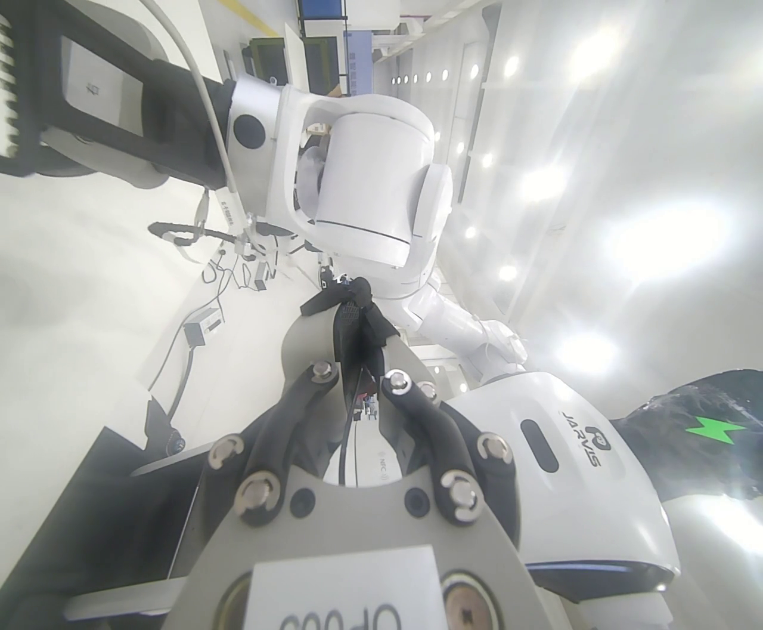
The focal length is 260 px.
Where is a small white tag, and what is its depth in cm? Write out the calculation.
Position in the image: (390, 589)
Opposite edges: (250, 587), (440, 587)
Apparent size = 440 - 250 = 190 px
Real size ≈ 3.4 cm
Depth = focal length * real size / apparent size = 260 * 3.4 / 190 = 4.7 cm
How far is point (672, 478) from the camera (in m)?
0.413
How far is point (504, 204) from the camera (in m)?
4.570
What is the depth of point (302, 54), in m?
2.022
